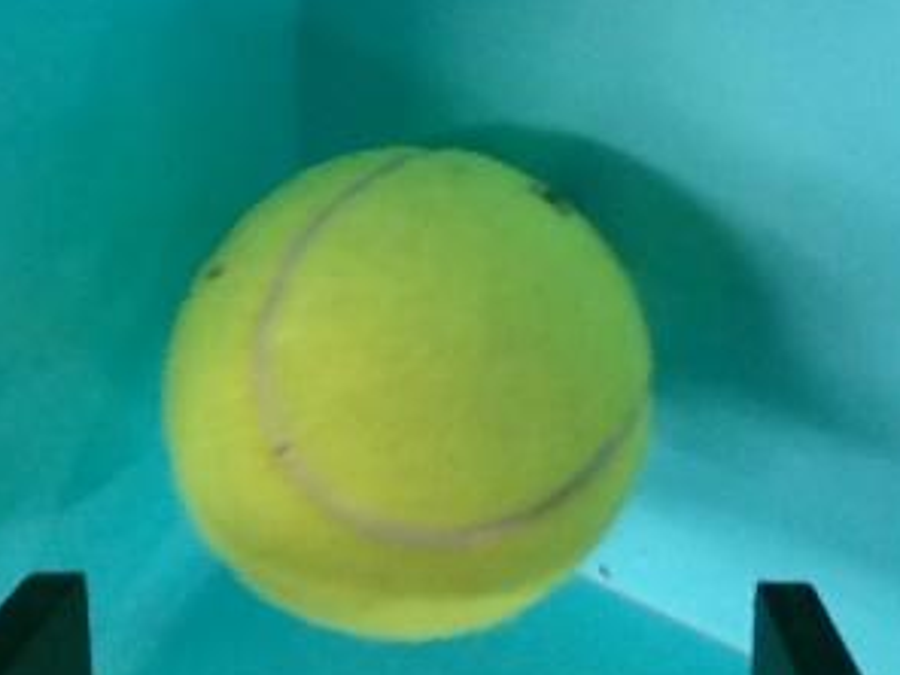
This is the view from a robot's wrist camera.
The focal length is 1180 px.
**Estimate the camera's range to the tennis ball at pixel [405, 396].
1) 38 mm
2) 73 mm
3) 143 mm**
3

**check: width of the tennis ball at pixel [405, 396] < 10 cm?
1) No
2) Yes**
2

